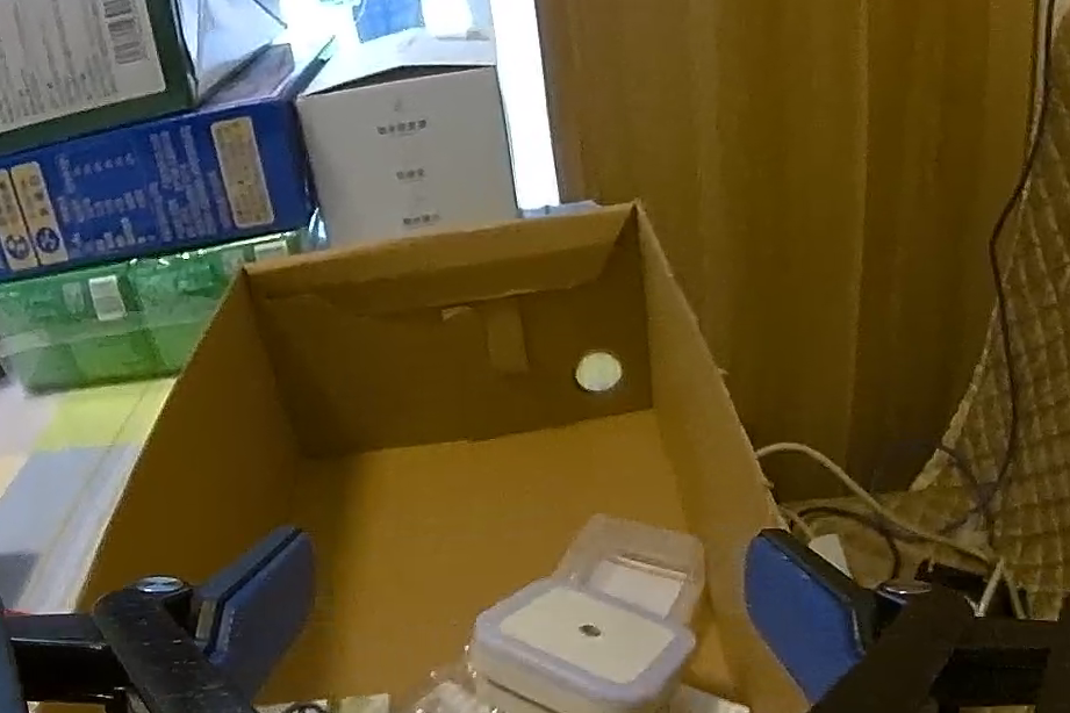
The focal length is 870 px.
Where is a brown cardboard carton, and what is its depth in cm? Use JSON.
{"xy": [387, 398], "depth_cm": 48.7}
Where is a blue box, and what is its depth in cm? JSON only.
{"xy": [218, 172], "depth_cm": 54.3}
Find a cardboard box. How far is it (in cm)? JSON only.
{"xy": [128, 26], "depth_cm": 48.9}
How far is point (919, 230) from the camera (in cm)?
83.8
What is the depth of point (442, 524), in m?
0.447
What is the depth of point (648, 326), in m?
0.473
